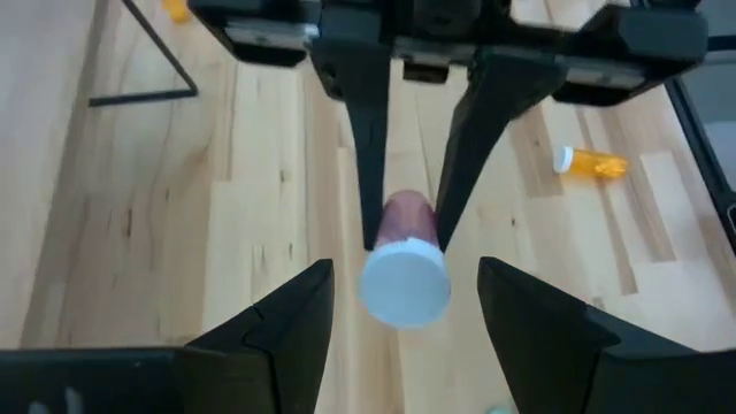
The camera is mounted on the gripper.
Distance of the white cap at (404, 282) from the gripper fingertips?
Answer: 0.6 centimeters
